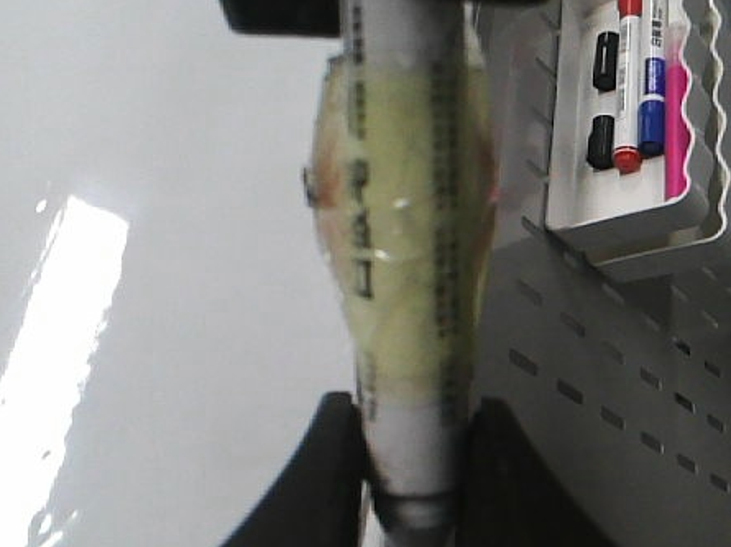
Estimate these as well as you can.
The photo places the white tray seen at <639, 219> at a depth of 42.4 centimeters.
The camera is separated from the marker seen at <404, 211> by 9.1 centimeters.
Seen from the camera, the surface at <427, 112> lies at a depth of 8.7 centimeters.
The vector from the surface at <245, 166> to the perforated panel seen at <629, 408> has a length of 28.5 centimeters.
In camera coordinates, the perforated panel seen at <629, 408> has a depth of 47.3 centimeters.
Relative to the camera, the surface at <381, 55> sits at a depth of 8.5 centimeters.
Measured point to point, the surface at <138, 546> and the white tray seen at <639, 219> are 29.7 centimeters apart.
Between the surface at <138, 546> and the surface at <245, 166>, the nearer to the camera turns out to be the surface at <138, 546>.
